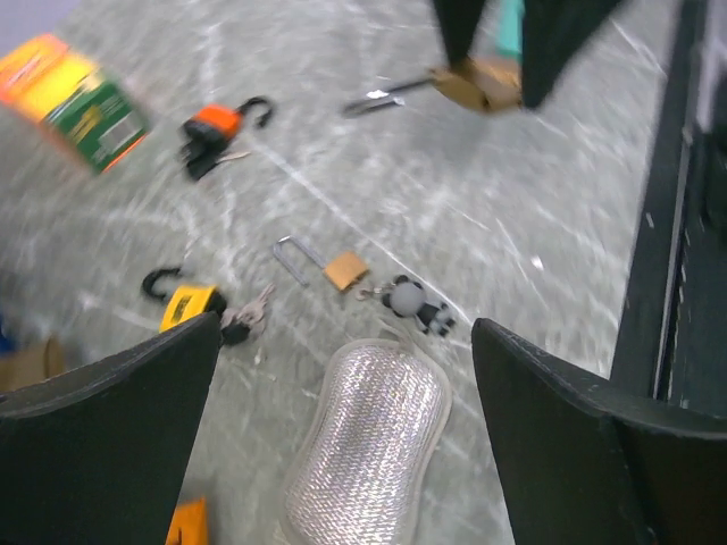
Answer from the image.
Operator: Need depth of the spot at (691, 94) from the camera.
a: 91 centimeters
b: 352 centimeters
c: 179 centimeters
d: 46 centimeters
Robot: d
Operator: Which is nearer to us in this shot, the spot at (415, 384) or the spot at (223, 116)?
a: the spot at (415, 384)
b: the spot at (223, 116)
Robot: a
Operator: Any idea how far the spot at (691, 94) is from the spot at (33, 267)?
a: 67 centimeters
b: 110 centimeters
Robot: a
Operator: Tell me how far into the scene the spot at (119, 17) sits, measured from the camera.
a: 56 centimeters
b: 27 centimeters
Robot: a
